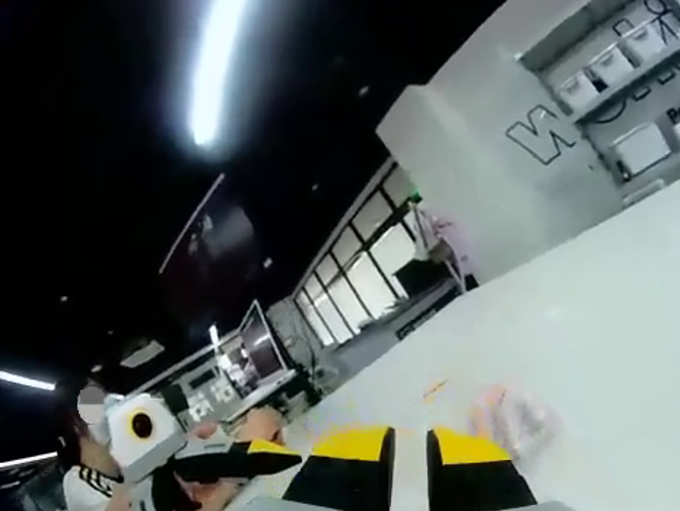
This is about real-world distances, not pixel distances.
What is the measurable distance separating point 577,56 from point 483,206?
5.218 feet

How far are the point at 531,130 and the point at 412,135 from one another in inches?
44.85

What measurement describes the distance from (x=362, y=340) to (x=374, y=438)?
9.414 ft

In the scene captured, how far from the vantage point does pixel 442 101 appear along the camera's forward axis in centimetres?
240.0

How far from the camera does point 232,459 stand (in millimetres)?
213

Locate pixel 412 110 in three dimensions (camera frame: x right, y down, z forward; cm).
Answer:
(62.1, -139.4, 265.1)

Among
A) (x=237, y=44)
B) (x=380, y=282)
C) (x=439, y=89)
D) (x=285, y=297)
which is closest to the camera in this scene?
(x=237, y=44)

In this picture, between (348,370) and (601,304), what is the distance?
3.218 meters

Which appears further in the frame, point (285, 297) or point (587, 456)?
point (285, 297)

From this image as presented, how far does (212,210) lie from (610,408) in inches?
40.07

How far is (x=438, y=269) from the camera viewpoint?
332.5 centimetres

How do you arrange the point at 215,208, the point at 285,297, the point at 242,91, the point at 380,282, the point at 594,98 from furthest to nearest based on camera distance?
1. the point at 285,297
2. the point at 380,282
3. the point at 242,91
4. the point at 594,98
5. the point at 215,208

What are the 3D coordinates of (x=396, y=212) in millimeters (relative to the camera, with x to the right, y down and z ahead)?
(735, -578, 4043)

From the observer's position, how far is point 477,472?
0.207 feet

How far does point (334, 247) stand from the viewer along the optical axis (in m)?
5.221

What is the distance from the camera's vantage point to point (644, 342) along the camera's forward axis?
6.41 inches

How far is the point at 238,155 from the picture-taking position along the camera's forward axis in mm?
2662

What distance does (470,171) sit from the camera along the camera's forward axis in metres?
2.425

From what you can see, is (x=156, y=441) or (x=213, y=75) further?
(x=213, y=75)

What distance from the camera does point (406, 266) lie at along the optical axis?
382.2cm

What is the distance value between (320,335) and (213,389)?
2.358m

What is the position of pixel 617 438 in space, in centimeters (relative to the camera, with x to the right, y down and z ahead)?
(16.9, 11.4, 10.7)

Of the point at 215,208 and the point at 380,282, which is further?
the point at 380,282
